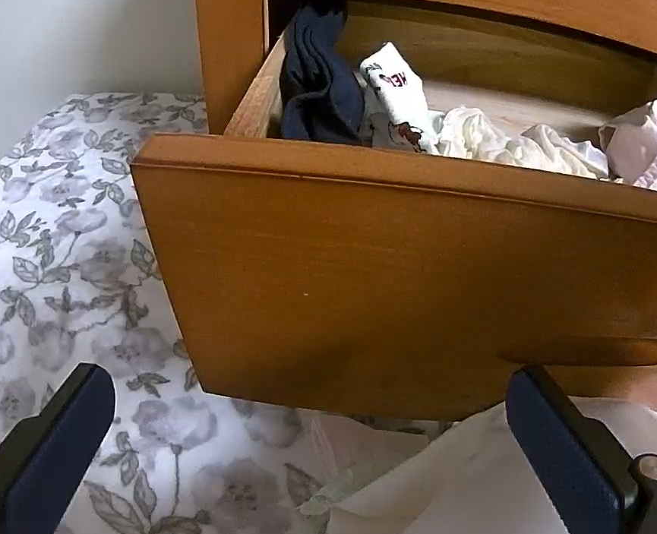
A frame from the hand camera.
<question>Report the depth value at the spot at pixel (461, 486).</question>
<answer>Its depth is about 18.3 cm.</answer>
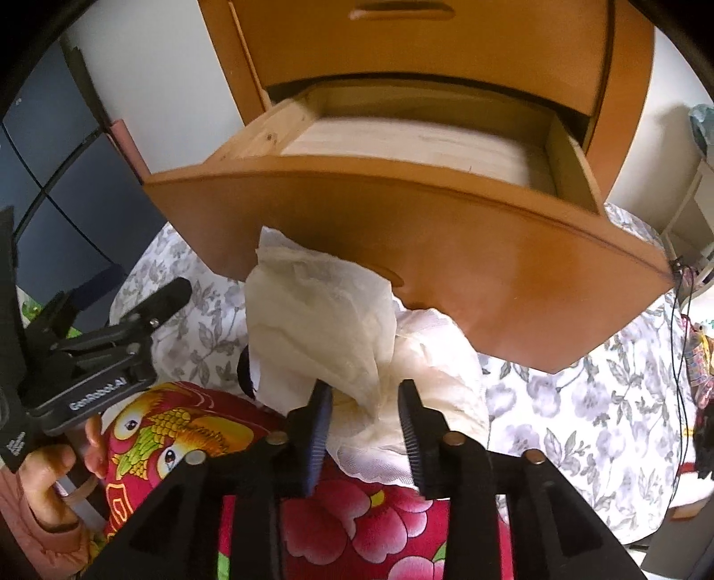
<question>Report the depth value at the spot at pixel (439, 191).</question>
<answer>Its depth is about 10.0 cm.</answer>
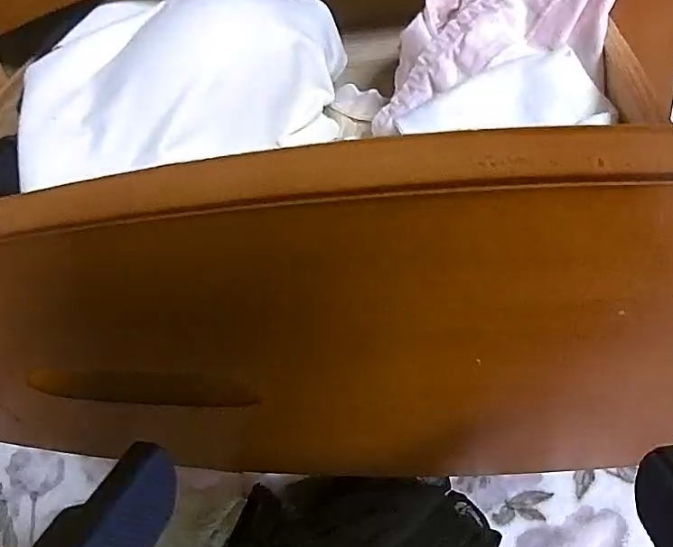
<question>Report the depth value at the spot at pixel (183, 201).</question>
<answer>Its depth is about 11.3 cm.</answer>
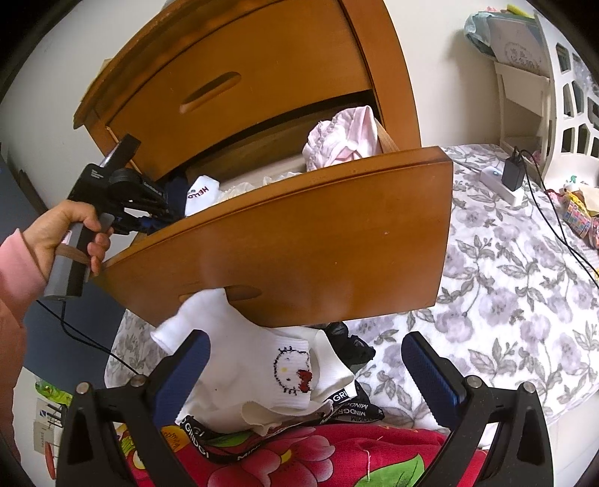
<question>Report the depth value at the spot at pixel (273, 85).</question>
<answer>Its depth is about 21.4 cm.</answer>
